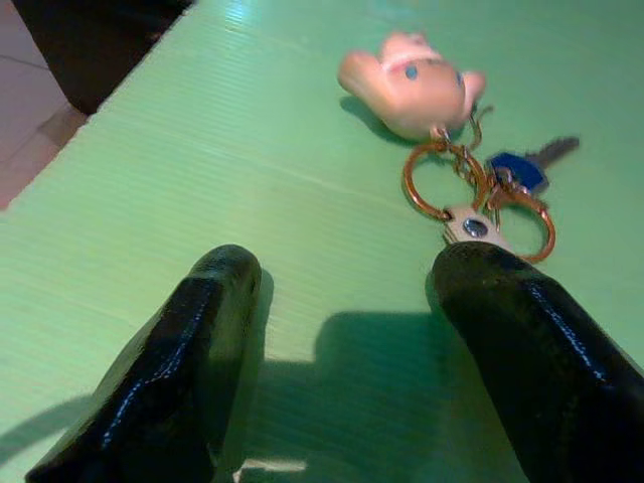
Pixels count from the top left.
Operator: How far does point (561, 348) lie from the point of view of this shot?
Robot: 0.063 metres.
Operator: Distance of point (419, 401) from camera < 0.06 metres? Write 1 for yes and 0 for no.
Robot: 0
